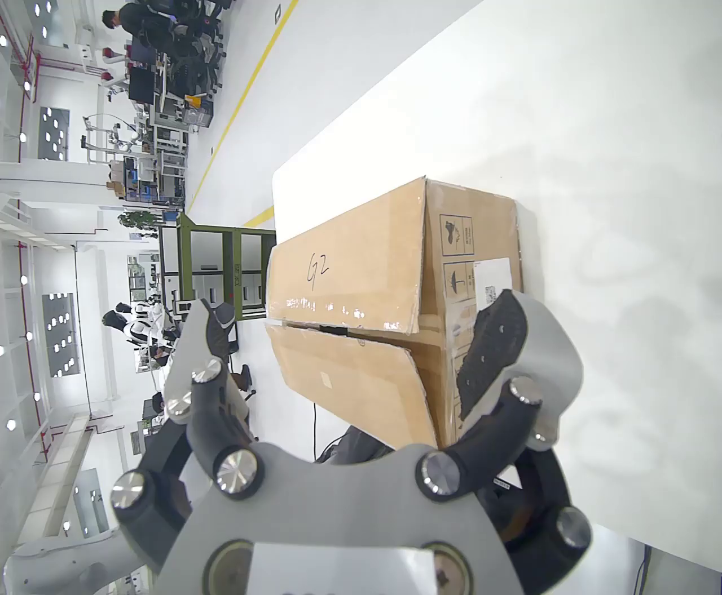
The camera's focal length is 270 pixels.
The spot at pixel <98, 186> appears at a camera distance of 4.85 m.
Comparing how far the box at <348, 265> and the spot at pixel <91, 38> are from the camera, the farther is the spot at pixel <91, 38>.
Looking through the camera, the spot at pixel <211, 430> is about 0.07 m away.
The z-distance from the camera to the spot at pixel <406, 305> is 0.20 m.
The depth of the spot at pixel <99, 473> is 4.41 m.
